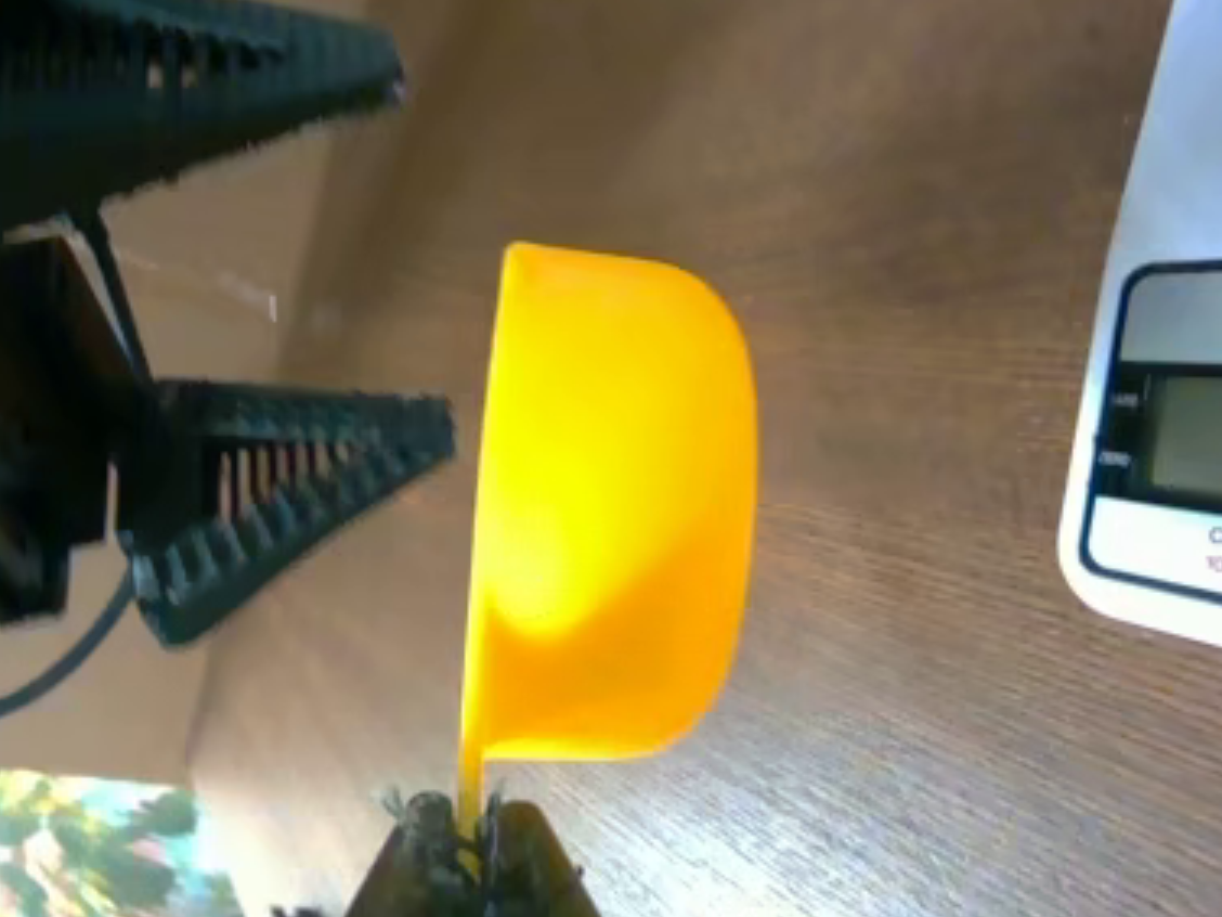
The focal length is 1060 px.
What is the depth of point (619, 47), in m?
0.440
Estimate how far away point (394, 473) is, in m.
0.232
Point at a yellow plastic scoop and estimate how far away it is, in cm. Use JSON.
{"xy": [615, 492], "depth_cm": 10.5}
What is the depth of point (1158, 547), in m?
0.180
